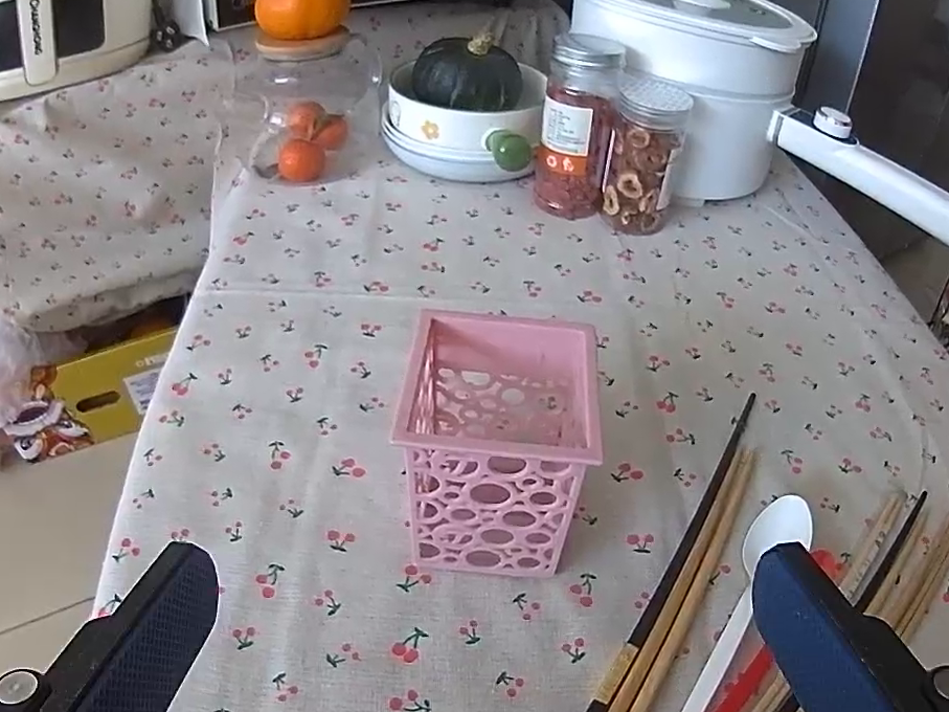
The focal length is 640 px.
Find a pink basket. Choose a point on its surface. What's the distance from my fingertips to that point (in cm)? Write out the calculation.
Where the fingertips would meet: at (488, 531), depth ≈ 13.1 cm
Pink basket: at (499, 420), depth ≈ 31.6 cm
Ahead = object depth − fingertip depth = 31.6 − 13.1 = 18.5 cm
Right of the fingertips ≈ 0.5 cm
Down from the fingertips ≈ -0.7 cm
Total distance = √(ahead² + right² + down²) = √(18.5² + 0.5² + (-0.7)²) = 18.5 cm
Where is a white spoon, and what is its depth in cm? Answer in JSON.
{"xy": [784, 519], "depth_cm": 30.9}
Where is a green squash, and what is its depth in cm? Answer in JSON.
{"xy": [465, 75], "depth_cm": 51.7}
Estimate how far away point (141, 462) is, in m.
0.324
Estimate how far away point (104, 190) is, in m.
0.576
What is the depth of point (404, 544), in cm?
30.6
